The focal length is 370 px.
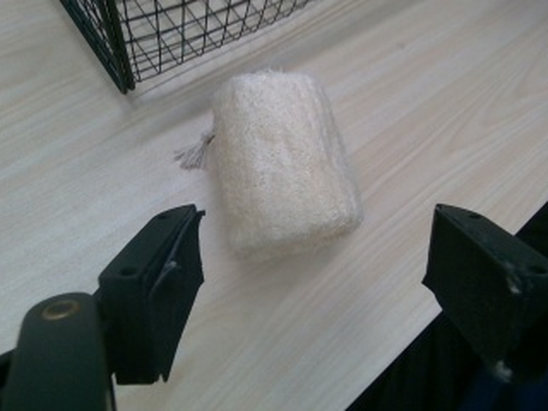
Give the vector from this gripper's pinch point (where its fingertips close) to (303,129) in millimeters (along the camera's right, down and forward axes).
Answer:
(2, -40, 45)

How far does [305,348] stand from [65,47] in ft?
0.69

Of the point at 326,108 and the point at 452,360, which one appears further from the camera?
the point at 452,360

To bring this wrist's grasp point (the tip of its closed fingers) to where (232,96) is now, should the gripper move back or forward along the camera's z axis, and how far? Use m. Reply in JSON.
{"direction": "forward", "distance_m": 0.051}

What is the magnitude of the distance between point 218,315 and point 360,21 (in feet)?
0.71

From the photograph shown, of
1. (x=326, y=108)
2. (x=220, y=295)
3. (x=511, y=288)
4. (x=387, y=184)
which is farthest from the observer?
(x=387, y=184)

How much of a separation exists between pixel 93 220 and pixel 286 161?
0.345 ft

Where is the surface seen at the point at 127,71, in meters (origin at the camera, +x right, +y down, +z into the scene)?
(-0.070, -0.065, 0.179)

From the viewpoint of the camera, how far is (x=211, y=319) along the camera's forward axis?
189mm

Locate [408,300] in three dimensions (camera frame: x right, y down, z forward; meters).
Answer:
(0.079, 0.056, 0.217)

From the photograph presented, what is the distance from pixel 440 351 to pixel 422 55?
216 millimetres

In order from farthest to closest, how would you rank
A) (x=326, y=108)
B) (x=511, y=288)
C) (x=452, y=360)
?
(x=452, y=360), (x=326, y=108), (x=511, y=288)

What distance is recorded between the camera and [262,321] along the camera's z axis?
0.20 meters

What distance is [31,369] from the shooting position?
0.05 meters

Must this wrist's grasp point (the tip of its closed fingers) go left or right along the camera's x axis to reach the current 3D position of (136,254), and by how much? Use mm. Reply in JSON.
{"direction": "left", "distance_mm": 39}

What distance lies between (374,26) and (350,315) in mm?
198

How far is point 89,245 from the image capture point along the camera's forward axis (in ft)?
0.61

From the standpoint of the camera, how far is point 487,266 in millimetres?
76

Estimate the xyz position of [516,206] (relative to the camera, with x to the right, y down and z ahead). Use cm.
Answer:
(16.7, 0.1, 25.2)

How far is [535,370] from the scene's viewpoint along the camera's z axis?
2.84 inches

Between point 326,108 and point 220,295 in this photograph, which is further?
point 220,295

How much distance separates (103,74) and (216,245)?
11.4cm

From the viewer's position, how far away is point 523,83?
0.28 m

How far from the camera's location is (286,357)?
0.19 meters

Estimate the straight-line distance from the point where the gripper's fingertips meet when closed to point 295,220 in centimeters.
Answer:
3.3

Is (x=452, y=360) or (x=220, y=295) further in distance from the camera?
(x=452, y=360)

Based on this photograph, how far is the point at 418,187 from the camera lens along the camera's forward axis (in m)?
0.24
